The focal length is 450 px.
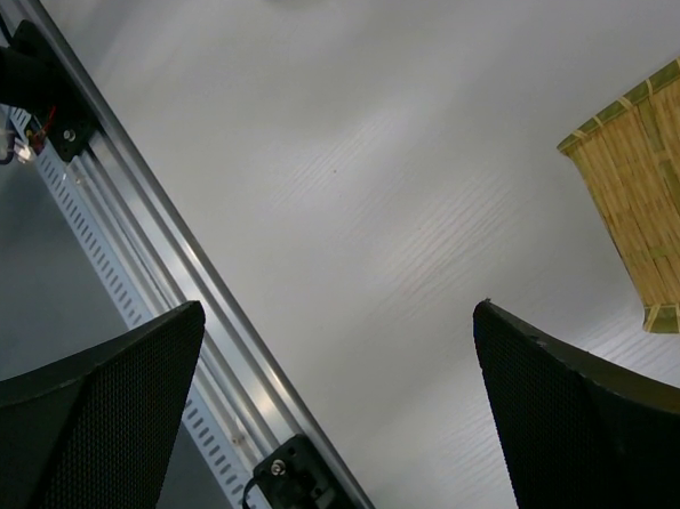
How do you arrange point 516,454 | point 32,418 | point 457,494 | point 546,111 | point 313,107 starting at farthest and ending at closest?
1. point 313,107
2. point 457,494
3. point 546,111
4. point 516,454
5. point 32,418

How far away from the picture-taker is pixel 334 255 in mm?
380

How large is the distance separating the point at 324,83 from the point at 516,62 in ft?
0.508

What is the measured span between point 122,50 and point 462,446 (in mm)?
524

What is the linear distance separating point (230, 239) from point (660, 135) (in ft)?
1.130

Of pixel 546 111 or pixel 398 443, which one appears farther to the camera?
pixel 398 443

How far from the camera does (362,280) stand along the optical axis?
36.8 cm

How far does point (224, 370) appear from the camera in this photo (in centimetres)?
43.7

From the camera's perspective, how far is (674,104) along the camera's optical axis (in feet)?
0.824

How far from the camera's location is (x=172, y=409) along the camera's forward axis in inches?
4.93

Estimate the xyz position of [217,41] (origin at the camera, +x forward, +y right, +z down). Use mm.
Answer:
(433, -119, -207)

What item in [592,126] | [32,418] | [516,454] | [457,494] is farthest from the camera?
[457,494]

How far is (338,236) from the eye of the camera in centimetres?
37.7

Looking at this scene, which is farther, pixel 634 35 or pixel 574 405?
pixel 634 35

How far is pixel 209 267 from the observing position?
0.443 m

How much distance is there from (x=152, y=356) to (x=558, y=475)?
3.82 inches

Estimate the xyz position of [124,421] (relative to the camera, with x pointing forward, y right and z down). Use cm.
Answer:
(9.8, -4.7, 3.7)

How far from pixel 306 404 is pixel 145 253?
0.239 meters

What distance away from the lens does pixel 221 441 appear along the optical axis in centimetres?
44.0

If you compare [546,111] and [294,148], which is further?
[294,148]

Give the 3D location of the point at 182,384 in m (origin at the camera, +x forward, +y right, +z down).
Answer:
(0.133, -0.047, 0.038)

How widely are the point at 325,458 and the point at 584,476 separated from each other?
341 mm

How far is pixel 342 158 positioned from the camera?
1.228 feet
